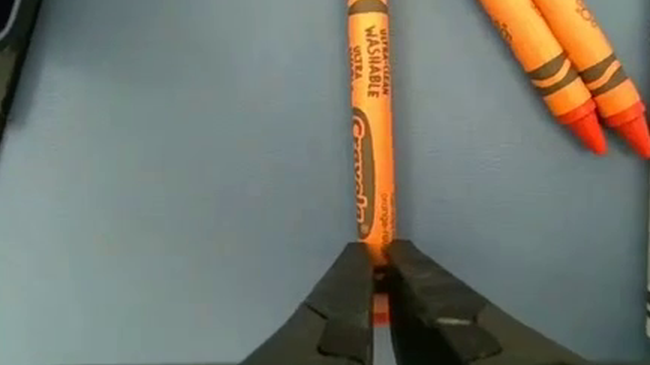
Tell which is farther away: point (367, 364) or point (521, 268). point (521, 268)
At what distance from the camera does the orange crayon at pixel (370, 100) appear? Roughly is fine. 4 inches
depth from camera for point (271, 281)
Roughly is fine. 5 inches
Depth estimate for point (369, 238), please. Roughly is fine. 4 inches
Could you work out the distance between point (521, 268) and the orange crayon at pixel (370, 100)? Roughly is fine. 2 inches
